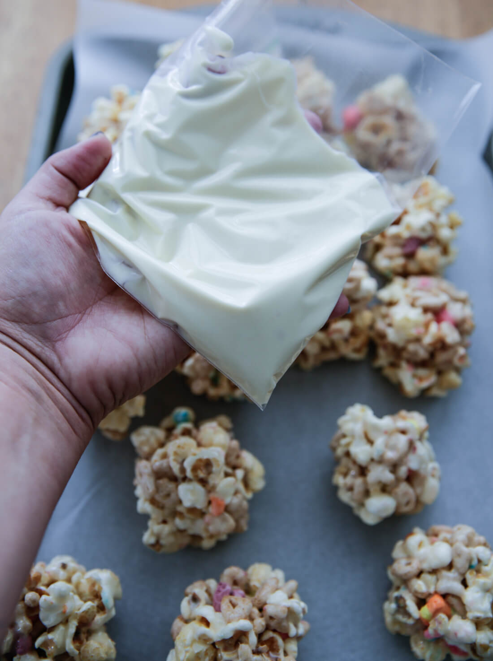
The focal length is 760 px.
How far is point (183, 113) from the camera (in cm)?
37.0
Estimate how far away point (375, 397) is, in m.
0.44
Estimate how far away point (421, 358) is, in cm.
43.0
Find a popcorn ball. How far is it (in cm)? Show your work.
Pixel: (192, 482)
Endpoints: (189, 409), (195, 545)
Span in the image = sqrt((195 - 189)^2 + (545 - 409)^2) = 136 px
Actual span ≈ 6.9 cm
Depth = focal length * actual span / span in the image = 760 * 6.9 / 136 = 38.6 cm
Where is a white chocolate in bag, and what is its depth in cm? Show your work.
Pixel: (231, 213)
Endpoints: (194, 49), (265, 403)
Span in the image = sqrt((265 - 194)^2 + (403 - 49)^2) = 361 px
Actual span ≈ 17.3 cm
Depth = focal length * actual span / span in the image = 760 * 17.3 / 361 = 36.4 cm
